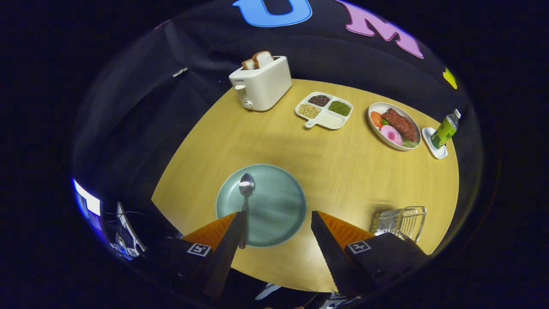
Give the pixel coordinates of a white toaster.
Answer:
[261,83]

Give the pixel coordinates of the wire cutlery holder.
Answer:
[401, 221]

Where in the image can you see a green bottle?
(445, 129)

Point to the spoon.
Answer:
(246, 201)

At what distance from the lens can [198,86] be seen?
0.675 meters

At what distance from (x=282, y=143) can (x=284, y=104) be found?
19.3 centimetres

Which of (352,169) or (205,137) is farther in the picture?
(205,137)

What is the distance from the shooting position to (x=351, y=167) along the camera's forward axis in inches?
11.68

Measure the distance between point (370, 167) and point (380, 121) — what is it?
18.8 centimetres

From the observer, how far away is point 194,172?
374 mm

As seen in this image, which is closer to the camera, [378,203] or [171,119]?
[378,203]

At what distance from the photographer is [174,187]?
0.360 metres

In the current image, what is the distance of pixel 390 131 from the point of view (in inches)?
11.92

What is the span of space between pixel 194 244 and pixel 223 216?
0.227 m

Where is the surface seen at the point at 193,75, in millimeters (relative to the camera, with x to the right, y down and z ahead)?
(-516, -592, 586)

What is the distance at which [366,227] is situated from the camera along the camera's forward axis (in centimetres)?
21.9

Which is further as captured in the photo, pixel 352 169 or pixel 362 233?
pixel 352 169

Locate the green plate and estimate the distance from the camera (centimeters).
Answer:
(279,206), 28.0 centimeters

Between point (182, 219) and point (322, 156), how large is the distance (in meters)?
0.436

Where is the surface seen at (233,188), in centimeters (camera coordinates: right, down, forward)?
(-10.0, 7.5, 30.7)

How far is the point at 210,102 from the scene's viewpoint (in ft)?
2.676

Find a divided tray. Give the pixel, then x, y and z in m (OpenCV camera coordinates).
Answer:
(325,110), at (0.144, -0.171, 0.385)

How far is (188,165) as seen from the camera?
0.392m
